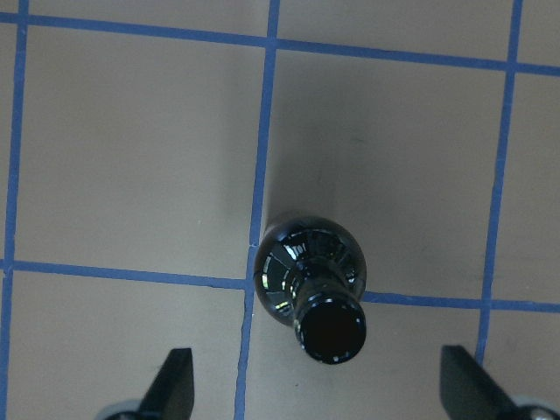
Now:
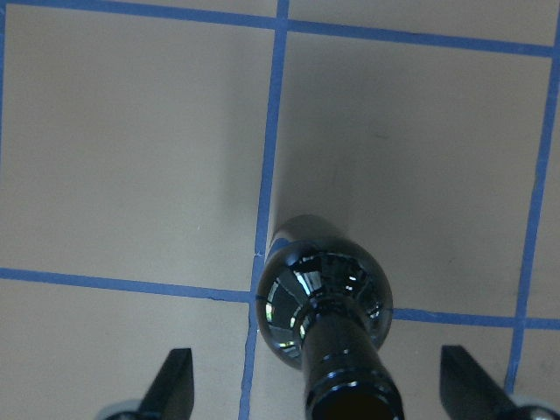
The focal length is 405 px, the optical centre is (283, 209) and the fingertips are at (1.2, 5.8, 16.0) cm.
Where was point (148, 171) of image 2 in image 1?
[153, 172]
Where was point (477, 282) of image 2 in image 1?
[446, 268]
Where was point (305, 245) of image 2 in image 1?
[294, 224]
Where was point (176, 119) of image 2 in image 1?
[178, 126]
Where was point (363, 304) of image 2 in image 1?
[343, 269]
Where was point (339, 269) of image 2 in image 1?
[322, 242]
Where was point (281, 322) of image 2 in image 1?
[275, 286]
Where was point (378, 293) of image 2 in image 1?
[355, 264]
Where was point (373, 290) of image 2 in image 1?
[350, 261]
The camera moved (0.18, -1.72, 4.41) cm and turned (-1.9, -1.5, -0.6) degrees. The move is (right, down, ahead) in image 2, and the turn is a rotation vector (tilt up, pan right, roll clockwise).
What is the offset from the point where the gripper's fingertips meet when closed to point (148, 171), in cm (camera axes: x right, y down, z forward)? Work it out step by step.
Match in image 1: (153, 172)
Lens distortion: small
Corrected for the turn = (153, 172) rotated by (1.9, 1.5, 0.6) degrees = (165, 157)
Shift in x = 165 - 148 = 17 px
Pixels from centre = 165 - 283 = -118 px
Depth = (focal length × move right - pixels from centre × move ahead) / shift = (405 × 0.18 - (-118) × 4.41) / 17 = (72.9 - (-520.38)) / 17 = 593.28 / 17 = 34.9 cm
Right of the camera = (x - centre x) × depth / focal length = (148 - 283) × 34.9 / 405 = -11.6 cm
Down from the camera = (y - centre y) × depth / focal length = (171 - 209) × 34.9 / 405 = -3.3 cm
Offset = (right, down, depth) - fingertips = (-11.6, -3.3, 34.9) - (1.2, 5.8, 16.0) = (-12.8, -9.1, 18.9) cm
Between the fingers? no
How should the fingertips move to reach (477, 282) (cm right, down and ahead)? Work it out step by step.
Match in image 1: (446, 268)
Lens distortion: small
Corrected for the turn = (446, 268) rotated by (1.9, 1.5, 0.6) degrees = (457, 257)
Shift in y = 257 - 282 = -25 px
Pixels from centre = 257 - 209 = 48 px
Depth = (focal length × move down - pixels from centre × move ahead) / shift = (405 × (-1.72) - 48 × 4.41) / (-25) = (-696.6 - 211.68) / (-25) = -908.28 / (-25) = 36.3 cm
Right of the camera = (x - centre x) × depth / focal length = (477 - 283) × 36.3 / 405 = 17.4 cm
Down from the camera = (y - centre y) × depth / focal length = (282 - 209) × 36.3 / 405 = 6.5 cm
Offset = (right, down, depth) - fingertips = (17.4, 6.5, 36.3) - (1.2, 5.8, 16.0) = (16.2, 0.7, 20.3) cm
Between the fingers? no
